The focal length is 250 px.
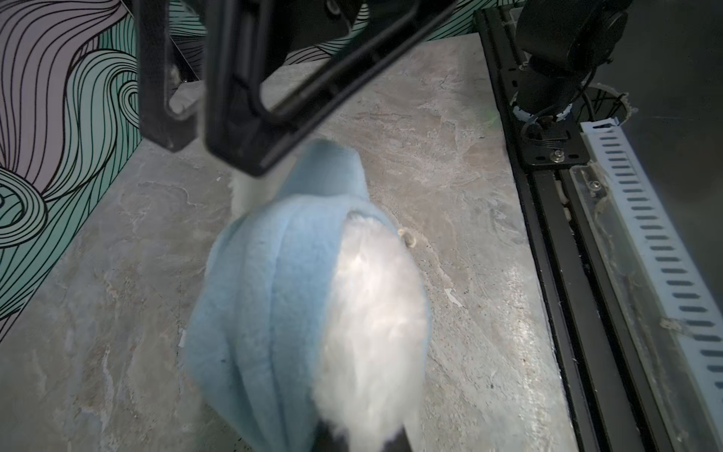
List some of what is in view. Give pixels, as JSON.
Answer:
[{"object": "blue cloth", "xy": [266, 293]}]

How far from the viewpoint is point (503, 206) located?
30.6 cm

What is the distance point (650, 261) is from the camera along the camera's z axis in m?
0.244

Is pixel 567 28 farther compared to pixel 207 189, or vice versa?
pixel 207 189

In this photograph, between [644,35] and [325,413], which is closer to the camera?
[325,413]

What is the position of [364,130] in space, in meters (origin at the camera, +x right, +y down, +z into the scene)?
(0.014, -0.159, 0.423)

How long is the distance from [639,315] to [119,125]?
0.891m

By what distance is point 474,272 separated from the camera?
276mm

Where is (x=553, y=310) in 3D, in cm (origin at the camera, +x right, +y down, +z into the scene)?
(19.0, 7.0, 24.3)

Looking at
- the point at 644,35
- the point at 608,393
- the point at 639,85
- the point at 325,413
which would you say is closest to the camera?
the point at 325,413

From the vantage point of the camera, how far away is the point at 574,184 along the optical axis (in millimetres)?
296

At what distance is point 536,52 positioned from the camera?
0.280 meters

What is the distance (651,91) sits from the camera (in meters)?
0.339

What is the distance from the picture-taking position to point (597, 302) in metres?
0.244

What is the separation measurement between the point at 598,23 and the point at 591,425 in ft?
1.100

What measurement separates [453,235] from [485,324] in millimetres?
96

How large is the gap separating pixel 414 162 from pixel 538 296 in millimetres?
216
